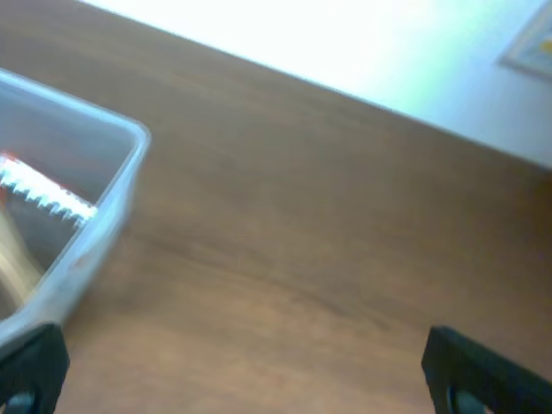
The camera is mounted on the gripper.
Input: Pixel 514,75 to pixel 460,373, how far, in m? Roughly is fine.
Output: Approximately 0.68 m
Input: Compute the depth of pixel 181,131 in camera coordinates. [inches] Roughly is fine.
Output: Approximately 18 in
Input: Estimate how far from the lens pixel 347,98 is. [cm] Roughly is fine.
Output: Approximately 66 cm
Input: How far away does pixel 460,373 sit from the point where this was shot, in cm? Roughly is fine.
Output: Approximately 8 cm
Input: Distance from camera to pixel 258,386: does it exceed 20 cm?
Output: Yes
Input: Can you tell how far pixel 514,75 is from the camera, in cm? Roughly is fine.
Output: Approximately 62 cm
